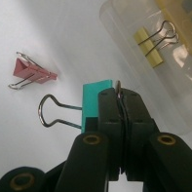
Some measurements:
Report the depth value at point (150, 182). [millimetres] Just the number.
73
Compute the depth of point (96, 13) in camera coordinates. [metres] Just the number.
0.271
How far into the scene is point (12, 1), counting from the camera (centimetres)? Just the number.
27.9
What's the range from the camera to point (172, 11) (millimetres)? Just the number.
238
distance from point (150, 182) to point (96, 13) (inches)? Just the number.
9.4
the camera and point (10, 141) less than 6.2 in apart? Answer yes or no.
No
